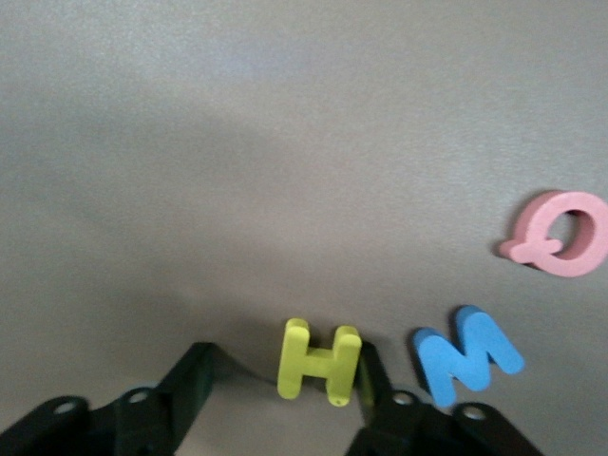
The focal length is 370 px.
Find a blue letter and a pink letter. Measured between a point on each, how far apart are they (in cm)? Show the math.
Blue letter: at (482, 337), depth ≈ 14.3 cm
Pink letter: at (530, 246), depth ≈ 13.6 cm
Offset across the image ≈ 3.9 cm
Depth offset = 14.3 − 13.6 = 0.7 cm
Distance = √(offset across the image² + depth offset²) = √(3.9² + 0.7²) = 4.0 cm
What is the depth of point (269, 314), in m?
0.15
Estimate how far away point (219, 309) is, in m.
0.15
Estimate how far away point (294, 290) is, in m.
0.15
